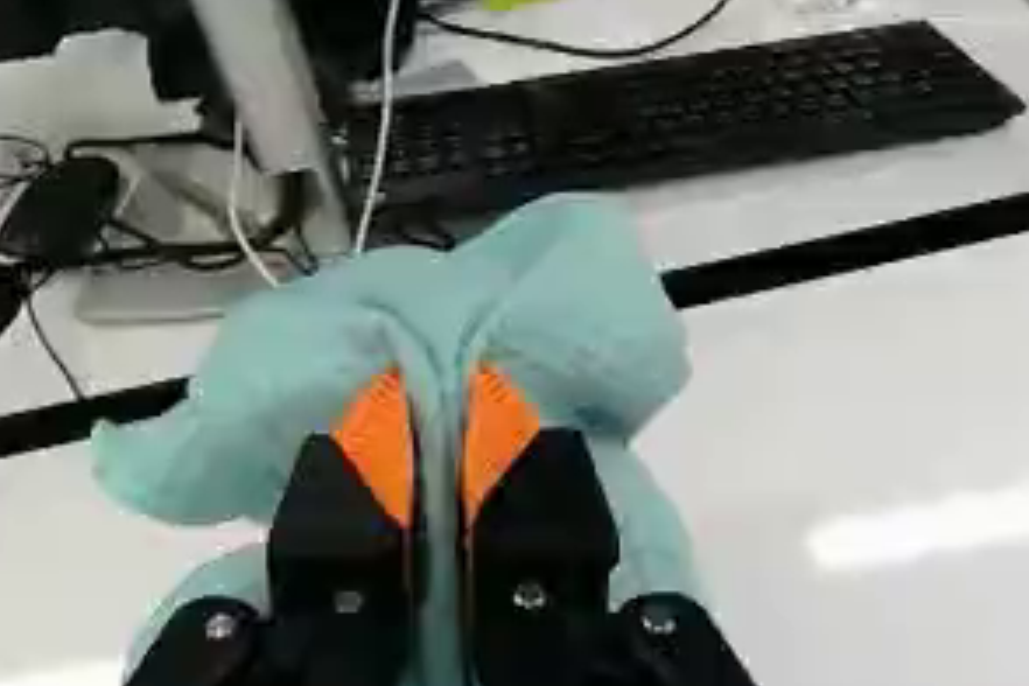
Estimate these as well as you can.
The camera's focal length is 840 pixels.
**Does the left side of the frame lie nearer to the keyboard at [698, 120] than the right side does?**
no

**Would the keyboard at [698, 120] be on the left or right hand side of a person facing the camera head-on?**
left

